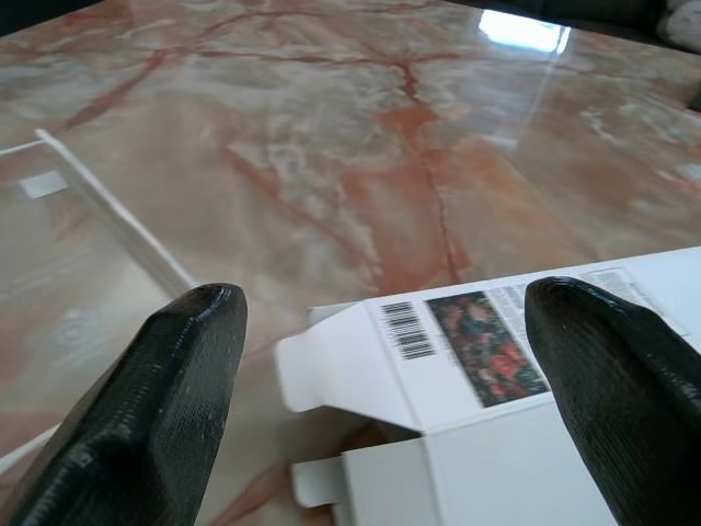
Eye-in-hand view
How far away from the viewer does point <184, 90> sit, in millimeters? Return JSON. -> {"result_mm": 363}
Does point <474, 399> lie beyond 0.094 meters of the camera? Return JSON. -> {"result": true}
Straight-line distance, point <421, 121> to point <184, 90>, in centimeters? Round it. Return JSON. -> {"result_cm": 20}
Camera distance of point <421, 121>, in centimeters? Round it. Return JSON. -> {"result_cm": 37}
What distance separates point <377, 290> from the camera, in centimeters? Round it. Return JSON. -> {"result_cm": 23}
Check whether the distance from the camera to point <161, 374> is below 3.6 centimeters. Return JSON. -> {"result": false}
